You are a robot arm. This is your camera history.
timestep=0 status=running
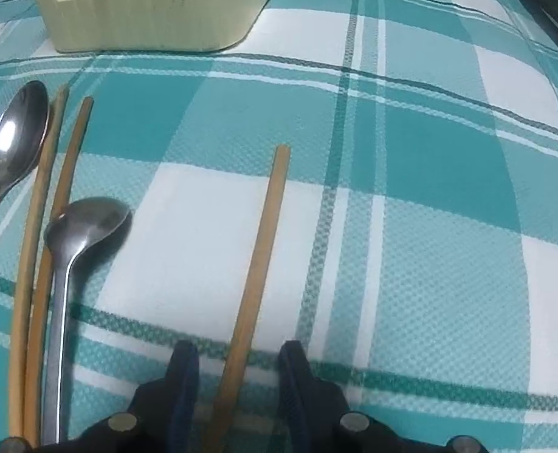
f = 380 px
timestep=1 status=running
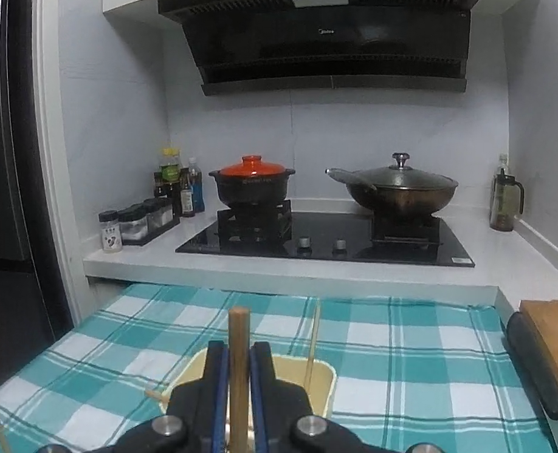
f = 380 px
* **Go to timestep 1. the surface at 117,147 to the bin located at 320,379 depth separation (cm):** 67
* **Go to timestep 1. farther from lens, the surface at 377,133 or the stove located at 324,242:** surface at 377,133
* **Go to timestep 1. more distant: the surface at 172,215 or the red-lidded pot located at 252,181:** surface at 172,215
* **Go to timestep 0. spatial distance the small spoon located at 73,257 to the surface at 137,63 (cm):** 15
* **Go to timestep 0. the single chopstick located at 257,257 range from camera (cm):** 14
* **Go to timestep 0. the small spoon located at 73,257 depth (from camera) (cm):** 12
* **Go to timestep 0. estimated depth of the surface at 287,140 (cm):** 18
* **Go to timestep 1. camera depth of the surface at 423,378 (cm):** 51
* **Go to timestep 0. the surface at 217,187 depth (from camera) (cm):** 16
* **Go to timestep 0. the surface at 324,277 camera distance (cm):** 14
